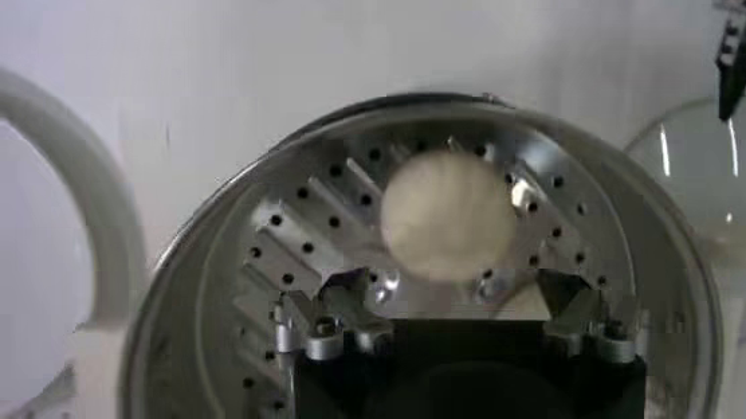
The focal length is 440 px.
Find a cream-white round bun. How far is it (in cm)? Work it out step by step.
Pixel: (448, 215)
Endpoints: (381, 216), (514, 216)
Size in pixels = 514 - 381 = 133 px
Real size: about 7.3 cm
Depth = focal length * real size / size in pixels = 440 * 7.3 / 133 = 24.2 cm
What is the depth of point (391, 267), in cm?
26.9
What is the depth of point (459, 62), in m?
0.395
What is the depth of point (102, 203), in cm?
37.6
